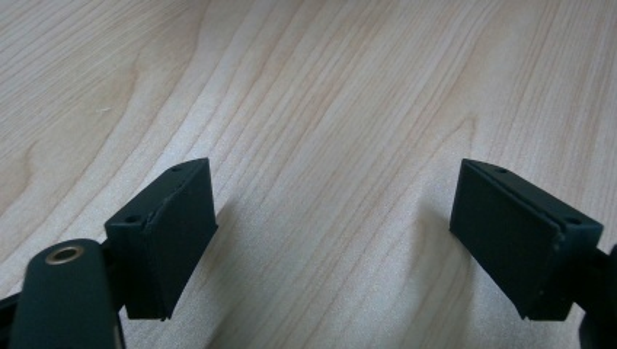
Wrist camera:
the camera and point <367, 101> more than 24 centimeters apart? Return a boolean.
False
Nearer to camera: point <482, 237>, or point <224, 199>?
Point <482, 237>
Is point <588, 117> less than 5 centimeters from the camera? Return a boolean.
False
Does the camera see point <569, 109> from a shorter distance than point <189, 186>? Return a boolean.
False
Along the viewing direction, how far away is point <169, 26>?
Approximately 14.2 centimeters
